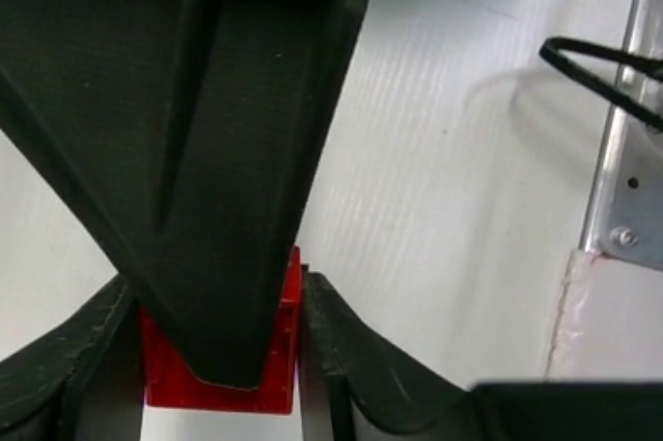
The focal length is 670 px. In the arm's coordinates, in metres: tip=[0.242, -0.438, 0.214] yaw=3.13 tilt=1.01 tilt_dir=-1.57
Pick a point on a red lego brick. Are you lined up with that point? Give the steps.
Red lego brick: at (172, 384)
Where the gripper would land if it went straight down: (222, 285)
Error right in the image ≈ -0.010 m
Error up in the image ≈ -0.020 m
Image right, in the arm's axes = (cos(yaw), sin(yaw)) = (cos(3.13), sin(3.13)) = (-1.000, 0.012)
Image up, in the arm's axes = (-sin(yaw), cos(yaw)) = (-0.012, -1.000)
Move = error right · image right + error up · image up = -0.010 · (-1.000, 0.012) + (-0.020) · (-0.012, -1.000) = (0.010, 0.020) m
New position = tip + move = (0.242, -0.438) + (0.010, 0.020) = (0.252, -0.418) m
Distance to move = √(0.010² + 0.020²) = 0.022 m
Lined up (within 0.02 m)? 0.022 ≥ 0.02, so no
